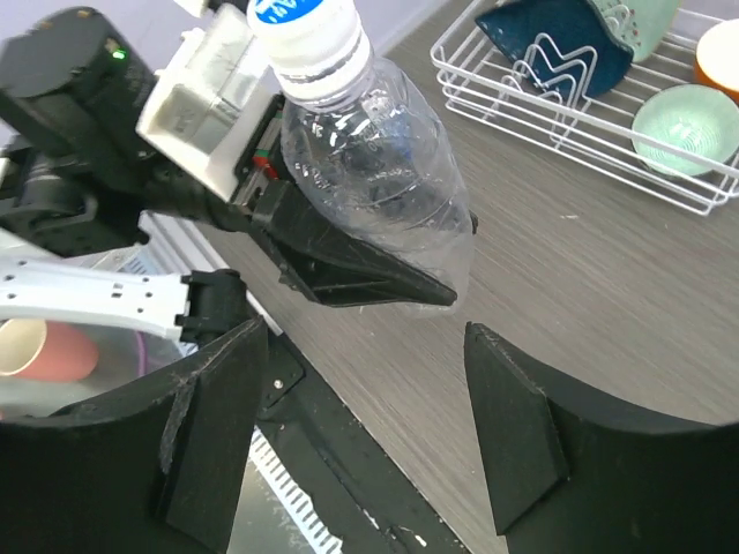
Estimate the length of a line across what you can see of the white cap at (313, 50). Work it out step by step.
Physical size ≈ 3.2 cm
Edge pixels: (265, 50), (371, 50)
Apparent size = 371 - 265 = 106 px
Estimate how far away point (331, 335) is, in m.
0.59
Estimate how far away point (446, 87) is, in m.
0.65
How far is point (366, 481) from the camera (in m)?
0.51
